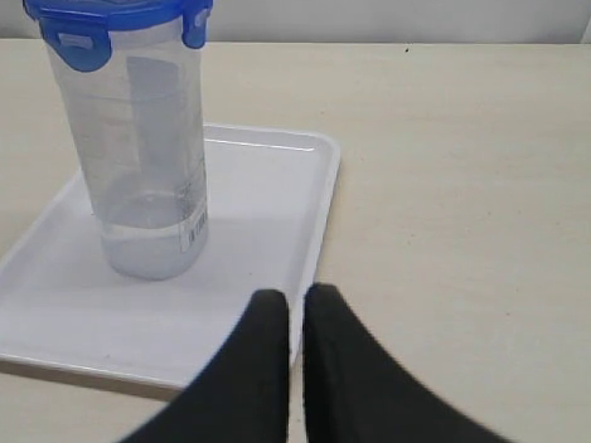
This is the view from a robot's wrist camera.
What's the camera depth reading for the spot at (105, 251)? Report lengths in mm. Digits only.
388
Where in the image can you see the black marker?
No black marker in this image
The spot at (88, 324) is how far from the spot at (372, 422)? Report lengths in mm. Digits only.
320
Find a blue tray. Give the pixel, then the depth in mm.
No blue tray in view
At which pixel can you see the flat white rectangular plastic tray, and how far away, in mm?
(260, 181), 478 millimeters
